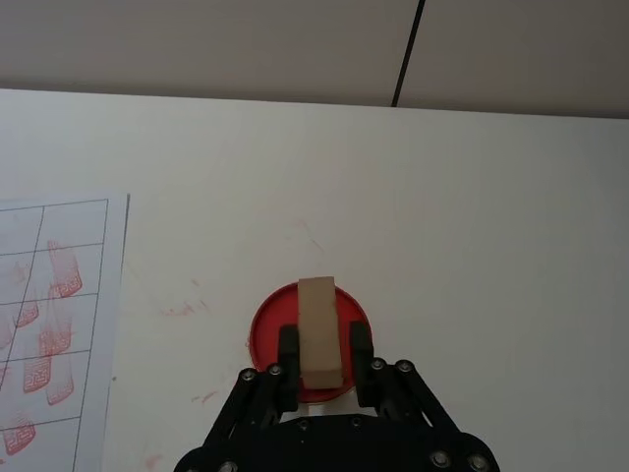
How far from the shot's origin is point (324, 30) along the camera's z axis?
28.6 centimetres

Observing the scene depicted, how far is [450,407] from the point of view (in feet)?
0.697

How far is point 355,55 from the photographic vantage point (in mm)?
303

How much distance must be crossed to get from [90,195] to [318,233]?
15.6cm

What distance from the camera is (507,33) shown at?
287 millimetres

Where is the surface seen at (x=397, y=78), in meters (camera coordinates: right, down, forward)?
(0.070, -0.131, 0.320)

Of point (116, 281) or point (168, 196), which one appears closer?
point (116, 281)

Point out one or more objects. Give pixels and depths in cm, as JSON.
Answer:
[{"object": "tan wooden stamp", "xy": [319, 333], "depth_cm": 17.2}]

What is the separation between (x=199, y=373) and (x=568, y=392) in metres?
0.212

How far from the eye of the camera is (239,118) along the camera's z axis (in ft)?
0.983

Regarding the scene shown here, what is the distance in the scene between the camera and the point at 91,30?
285 millimetres

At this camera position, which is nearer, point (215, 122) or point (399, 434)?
point (399, 434)

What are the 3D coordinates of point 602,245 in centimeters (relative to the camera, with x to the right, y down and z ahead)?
(20.6, 0.6, 27.3)

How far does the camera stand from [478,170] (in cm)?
29.5

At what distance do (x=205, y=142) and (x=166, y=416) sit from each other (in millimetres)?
185

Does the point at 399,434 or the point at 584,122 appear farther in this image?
the point at 584,122

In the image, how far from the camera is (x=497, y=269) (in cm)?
25.9

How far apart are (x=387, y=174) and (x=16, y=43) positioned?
300 millimetres
